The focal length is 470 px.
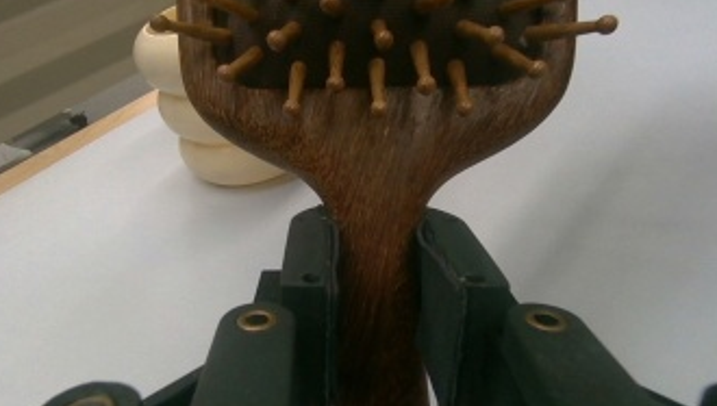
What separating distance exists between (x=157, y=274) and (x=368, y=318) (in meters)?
0.200

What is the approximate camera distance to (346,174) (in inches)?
3.44

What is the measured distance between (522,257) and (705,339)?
71 mm

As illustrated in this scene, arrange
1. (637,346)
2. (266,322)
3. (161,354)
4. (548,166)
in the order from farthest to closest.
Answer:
(548,166) → (161,354) → (637,346) → (266,322)

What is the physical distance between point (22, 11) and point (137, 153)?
1114 mm

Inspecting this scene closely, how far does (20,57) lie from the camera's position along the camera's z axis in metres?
1.163

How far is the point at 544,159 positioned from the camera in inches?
10.69

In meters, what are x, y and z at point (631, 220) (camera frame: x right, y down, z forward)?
(0.126, 0.008, 0.226)

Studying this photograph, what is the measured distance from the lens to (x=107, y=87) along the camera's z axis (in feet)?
4.443

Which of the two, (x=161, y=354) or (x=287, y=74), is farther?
(x=161, y=354)

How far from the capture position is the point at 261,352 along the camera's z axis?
0.061 meters

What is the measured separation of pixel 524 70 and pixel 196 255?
0.218m

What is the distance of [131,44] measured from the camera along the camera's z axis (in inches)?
53.78

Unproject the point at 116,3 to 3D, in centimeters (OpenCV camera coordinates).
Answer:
(-68.7, -56.7, 129.8)

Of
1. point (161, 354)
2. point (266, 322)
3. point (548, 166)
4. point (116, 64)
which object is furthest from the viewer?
point (116, 64)

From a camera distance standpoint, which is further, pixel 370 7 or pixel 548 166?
pixel 548 166

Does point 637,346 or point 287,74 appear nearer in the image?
point 287,74

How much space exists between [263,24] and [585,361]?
0.074 meters

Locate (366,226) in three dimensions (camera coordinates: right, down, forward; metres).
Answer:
(0.001, 0.004, 0.088)

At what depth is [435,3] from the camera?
8.1cm

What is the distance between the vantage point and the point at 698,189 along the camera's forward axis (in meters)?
0.234

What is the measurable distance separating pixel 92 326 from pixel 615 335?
9.37 inches

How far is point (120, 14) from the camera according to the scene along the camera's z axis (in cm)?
131.8
